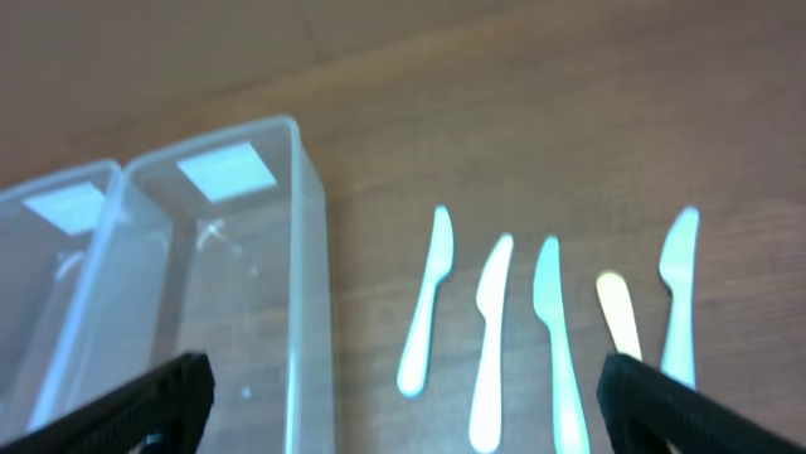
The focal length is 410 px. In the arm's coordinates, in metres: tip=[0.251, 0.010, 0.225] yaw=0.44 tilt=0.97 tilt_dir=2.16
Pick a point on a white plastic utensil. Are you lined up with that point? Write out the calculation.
White plastic utensil: pixel (412, 370)
Going straight down, the gripper lands at: (472, 435)
Gap right in the image ≈ -0.045 m
Gap up in the image ≈ 0.048 m
Image right, in the arm's axes = (cos(yaw), sin(yaw)) = (cos(0.44), sin(0.44)) = (0.905, 0.426)
Image up, in the arm's axes = (-sin(yaw), cos(yaw)) = (-0.426, 0.905)
Move = gap right · image right + gap up · image up = -0.045 · (0.905, 0.426) + 0.048 · (-0.426, 0.905) = (-0.061, 0.024) m
Goal = tip + move = (0.251, 0.010) + (-0.061, 0.024) = (0.190, 0.034) m
Length of the move = √((-0.061)² + 0.024²) = 0.066 m
Lined up (within 0.02 m)? 0.066 ≥ 0.02, so no
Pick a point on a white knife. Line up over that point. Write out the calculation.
White knife: pixel (678, 252)
Going straight down, the gripper lands at: (472, 435)
Gap right in the image ≈ 0.173 m
Gap up in the image ≈ 0.128 m
Image right, in the arm's axes = (cos(yaw), sin(yaw)) = (cos(0.44), sin(0.44)) = (0.905, 0.426)
Image up, in the arm's axes = (-sin(yaw), cos(yaw)) = (-0.426, 0.905)
Move = gap right · image right + gap up · image up = 0.173 · (0.905, 0.426) + 0.128 · (-0.426, 0.905) = (0.102, 0.190) m
Goal = tip + move = (0.251, 0.010) + (0.102, 0.190) = (0.353, 0.200) m
Length of the move = √(0.102² + 0.190²) = 0.216 m
Already lined up (within 0.02 m)? 0.216 ≥ 0.02, so no
